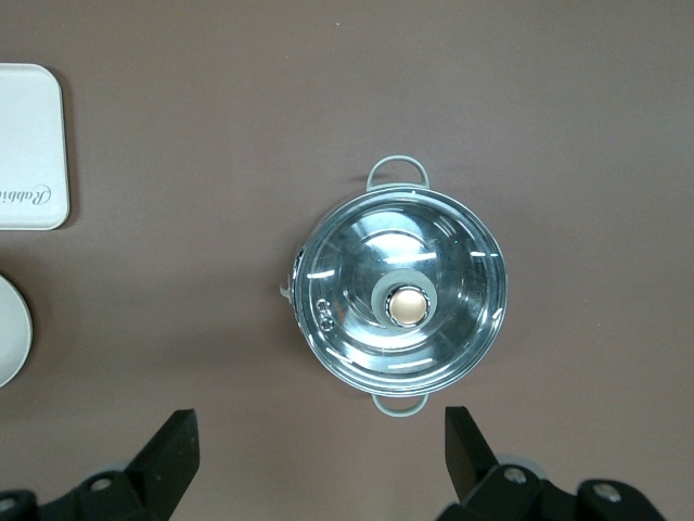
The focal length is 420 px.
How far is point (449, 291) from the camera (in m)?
0.553
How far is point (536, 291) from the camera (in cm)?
61.1
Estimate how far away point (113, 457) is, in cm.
63.0
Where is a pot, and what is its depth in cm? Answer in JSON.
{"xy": [396, 292], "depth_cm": 43.2}
